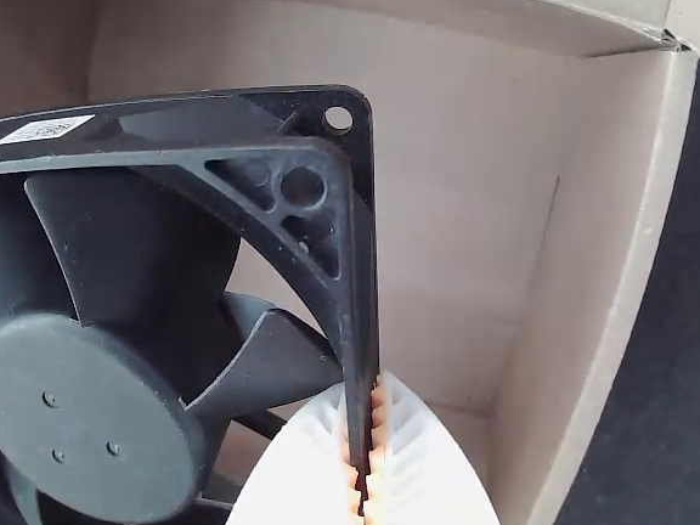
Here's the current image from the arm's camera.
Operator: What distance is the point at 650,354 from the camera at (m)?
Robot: 0.204 meters
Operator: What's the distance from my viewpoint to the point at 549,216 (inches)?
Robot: 7.7 inches
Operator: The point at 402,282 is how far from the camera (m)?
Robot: 0.211 meters
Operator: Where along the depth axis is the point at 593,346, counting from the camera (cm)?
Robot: 12.0 centimeters
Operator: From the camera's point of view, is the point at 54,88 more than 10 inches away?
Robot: no
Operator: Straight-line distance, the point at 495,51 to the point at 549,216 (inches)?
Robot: 2.1 inches
